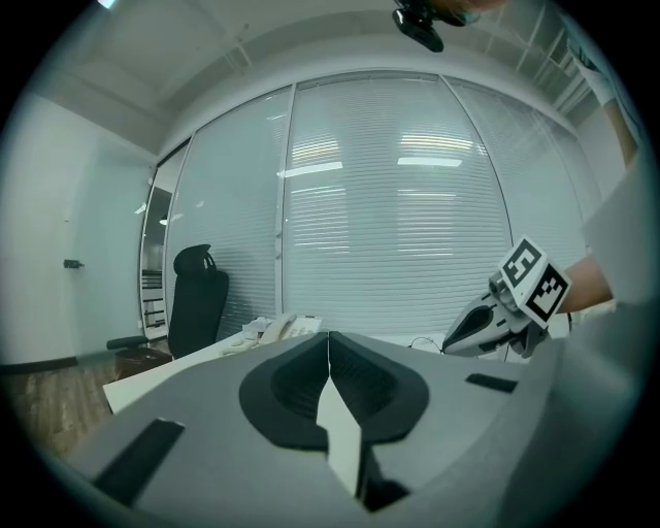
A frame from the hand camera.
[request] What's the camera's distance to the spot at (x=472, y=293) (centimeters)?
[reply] It's 51.4 centimeters away.
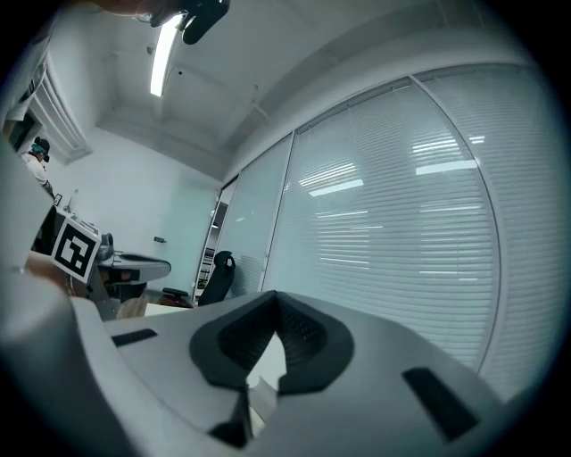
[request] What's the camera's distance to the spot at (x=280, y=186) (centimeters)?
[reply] It's 104.7 centimeters away.
